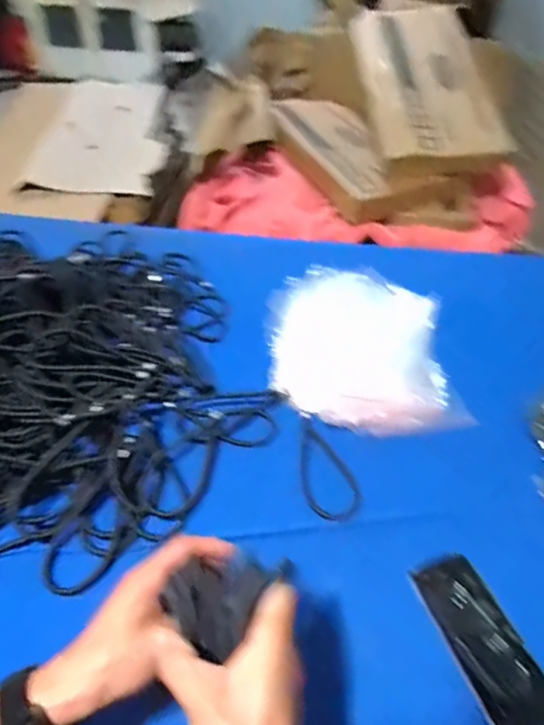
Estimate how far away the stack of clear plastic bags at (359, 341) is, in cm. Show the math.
Edge pixels: (268, 383), (449, 383)
Physical size ≈ 29.9 cm
Apparent size = 449 - 268 = 181 px
Focal length ≈ 480 px
Distance from the camera = focal length · physical size / apparent size = 480 · 29.9 / 181 = 79.3 cm
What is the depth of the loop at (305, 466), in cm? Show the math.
Edge pixels: (301, 418), (359, 510)
Physical size ≈ 14.3 cm
Apparent size = √((359 - 301)² + (510 - 418)²) = 109 px
Distance from the camera = focal length · physical size / apparent size = 480 · 14.3 / 109 = 63.0 cm
